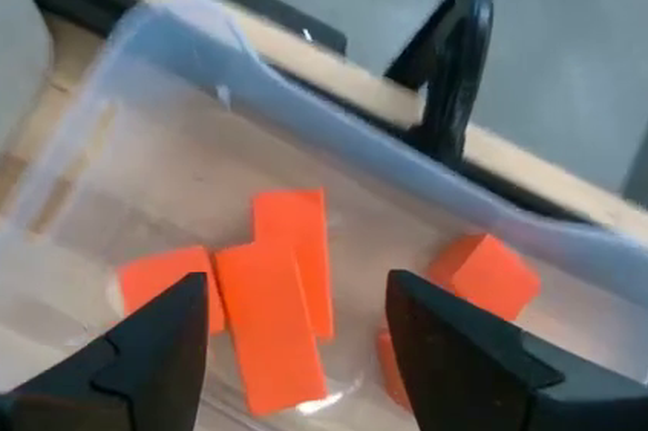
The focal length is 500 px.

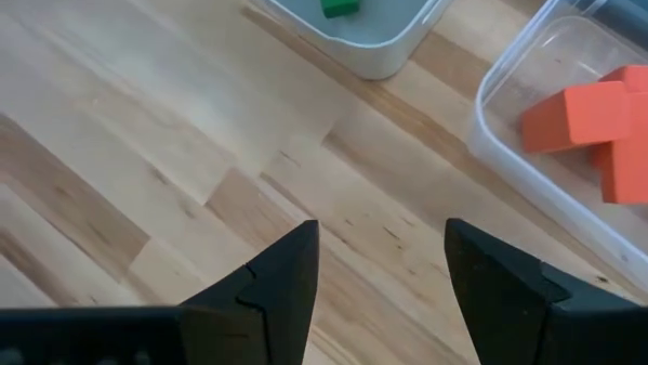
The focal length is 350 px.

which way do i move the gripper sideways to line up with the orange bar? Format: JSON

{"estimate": "right"}

